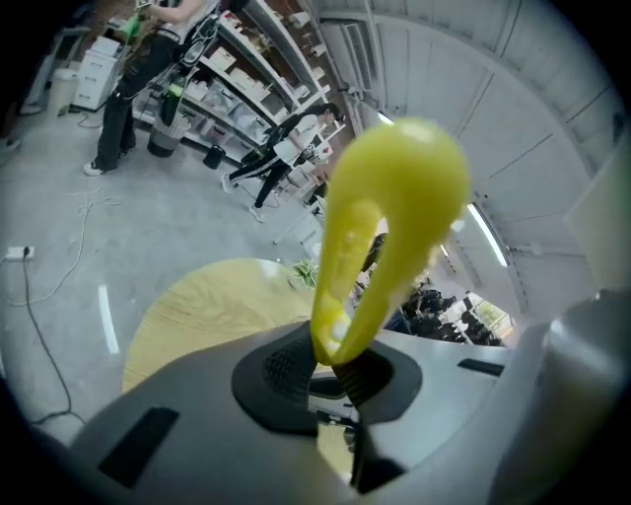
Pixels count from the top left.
Query: Compute the depth of the spot at pixel (x=216, y=174) in camera coordinates.
Result: 1.59 metres.
Query: Depth estimate for the spot at pixel (x=203, y=204), please.
Result: Its depth is about 1.20 metres.
Query: What is the depth value of the spot at pixel (x=300, y=144)?
Result: 1.33 metres.
Query: Tell me the distance from the camera to the spot at pixel (x=223, y=232).
Result: Roughly 1.24 metres from the viewpoint.
Query: What is the distance between the camera and the spot at pixel (x=285, y=281)?
Result: Approximately 0.39 metres.
